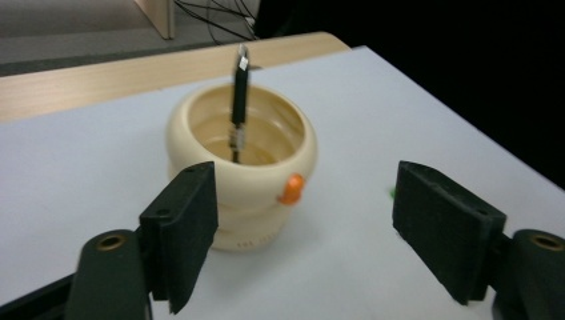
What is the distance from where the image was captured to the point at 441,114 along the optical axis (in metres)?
0.455

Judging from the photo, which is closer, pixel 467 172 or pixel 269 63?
pixel 467 172

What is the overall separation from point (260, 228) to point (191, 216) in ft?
0.448

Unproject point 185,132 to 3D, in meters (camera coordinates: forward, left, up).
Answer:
(0.173, 0.058, 0.017)

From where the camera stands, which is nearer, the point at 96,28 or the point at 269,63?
the point at 269,63

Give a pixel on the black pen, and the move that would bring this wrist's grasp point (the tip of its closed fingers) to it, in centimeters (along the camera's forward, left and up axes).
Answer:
(237, 100), offset (8.3, 4.0, 4.8)

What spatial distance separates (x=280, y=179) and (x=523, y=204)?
361 mm

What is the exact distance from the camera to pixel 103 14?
1.646m

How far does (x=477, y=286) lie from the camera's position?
0.233 feet

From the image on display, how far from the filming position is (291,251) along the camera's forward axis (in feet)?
0.807

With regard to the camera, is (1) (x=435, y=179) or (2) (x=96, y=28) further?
(2) (x=96, y=28)

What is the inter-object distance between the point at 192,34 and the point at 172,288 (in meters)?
1.929

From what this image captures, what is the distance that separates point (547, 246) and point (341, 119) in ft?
1.089

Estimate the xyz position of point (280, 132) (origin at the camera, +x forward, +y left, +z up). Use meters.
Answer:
(0.229, 0.002, 0.022)

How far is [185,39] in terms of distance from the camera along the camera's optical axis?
1689mm

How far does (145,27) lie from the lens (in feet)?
5.482

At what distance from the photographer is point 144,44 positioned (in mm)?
1558

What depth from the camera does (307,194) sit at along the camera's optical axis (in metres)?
0.290
